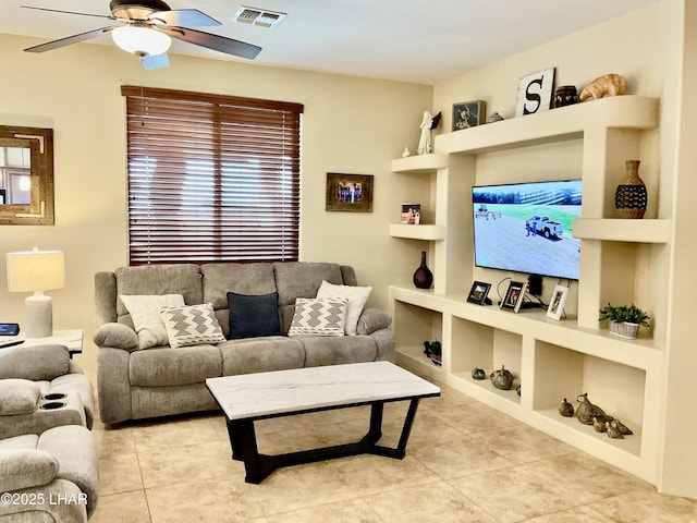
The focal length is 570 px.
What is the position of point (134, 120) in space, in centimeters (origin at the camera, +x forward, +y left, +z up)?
(457, 170, 112)

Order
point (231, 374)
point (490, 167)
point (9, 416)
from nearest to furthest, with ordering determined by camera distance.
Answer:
point (9, 416) < point (231, 374) < point (490, 167)

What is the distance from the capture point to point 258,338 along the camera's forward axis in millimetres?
4328

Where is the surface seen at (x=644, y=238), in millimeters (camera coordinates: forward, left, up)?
(3127, -1609, 127)

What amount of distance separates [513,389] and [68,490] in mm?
3263

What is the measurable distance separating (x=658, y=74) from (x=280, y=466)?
10.3 ft

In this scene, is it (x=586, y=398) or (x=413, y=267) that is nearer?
(x=586, y=398)

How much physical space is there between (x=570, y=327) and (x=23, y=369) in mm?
3149

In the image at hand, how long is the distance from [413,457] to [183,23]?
258 centimetres

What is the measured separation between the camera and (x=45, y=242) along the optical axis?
434cm

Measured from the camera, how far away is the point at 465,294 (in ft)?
16.3

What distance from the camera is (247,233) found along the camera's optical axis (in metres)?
5.01

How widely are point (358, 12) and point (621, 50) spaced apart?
1.68 m

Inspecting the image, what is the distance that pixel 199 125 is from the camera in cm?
477

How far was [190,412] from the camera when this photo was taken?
3943mm

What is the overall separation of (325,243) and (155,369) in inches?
81.1

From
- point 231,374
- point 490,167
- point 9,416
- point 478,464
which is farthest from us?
point 490,167

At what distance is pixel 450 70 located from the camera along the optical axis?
502cm

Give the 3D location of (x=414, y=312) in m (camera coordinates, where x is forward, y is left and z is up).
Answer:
(5.59, -0.64, -0.49)

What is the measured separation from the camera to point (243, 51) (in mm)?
3082

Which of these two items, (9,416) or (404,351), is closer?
(9,416)

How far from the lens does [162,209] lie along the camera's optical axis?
15.4 feet

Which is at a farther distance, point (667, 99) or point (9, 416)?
point (667, 99)
